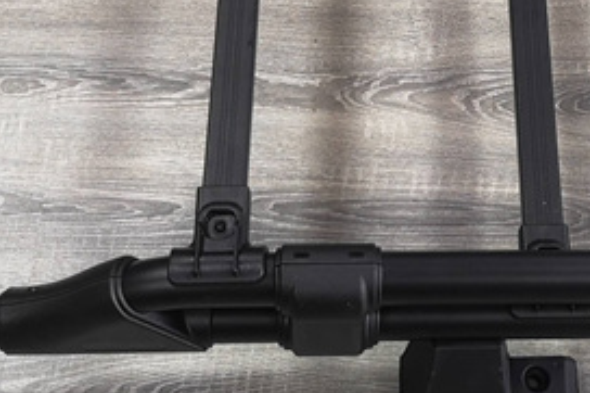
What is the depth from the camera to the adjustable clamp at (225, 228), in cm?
131.3
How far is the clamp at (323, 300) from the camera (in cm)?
133.9
